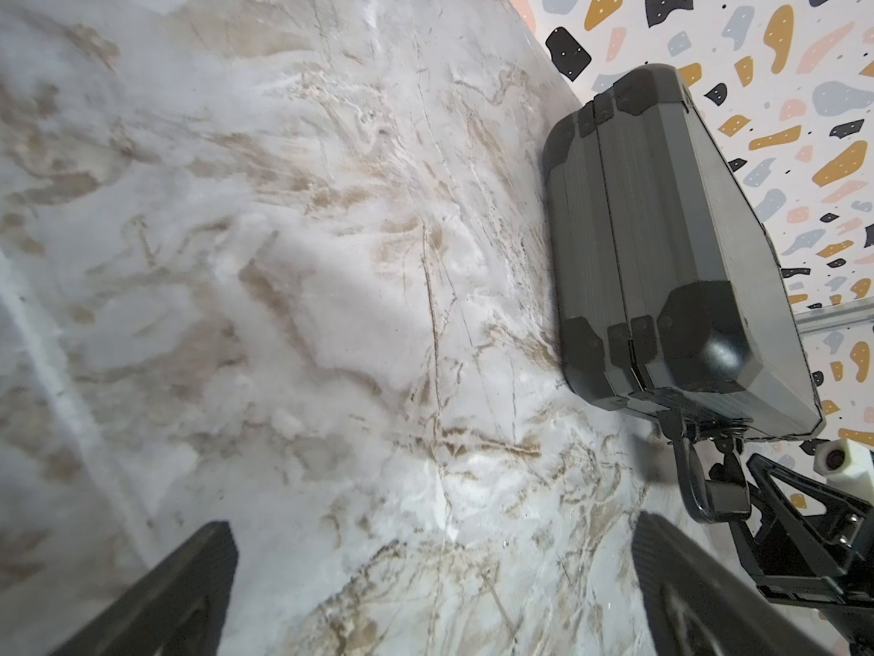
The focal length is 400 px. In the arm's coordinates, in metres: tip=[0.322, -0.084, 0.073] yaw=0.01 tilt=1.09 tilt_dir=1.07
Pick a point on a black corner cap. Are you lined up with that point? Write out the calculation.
Black corner cap: pixel (652, 85)
Going straight down, the gripper lands at: (310, 527)
Error right in the picture ≈ 0.159 m
Error up in the picture ≈ 0.240 m
Picture right, in the arm's axes = (cos(yaw), sin(yaw)) = (cos(0.01), sin(0.01)) = (1.000, 0.010)
Picture up, in the arm's axes = (-sin(yaw), cos(yaw)) = (-0.010, 1.000)
Move = error right × picture right + error up × picture up = 0.159 × (1.000, 0.010) + 0.240 × (-0.010, 1.000) = (0.157, 0.242) m
New position = tip + move = (0.322, -0.084) + (0.157, 0.242) = (0.479, 0.158) m
Distance to move = √(0.157² + 0.242²) = 0.288 m
Lined up (within 0.02 m)? 0.288 ≥ 0.02, so no
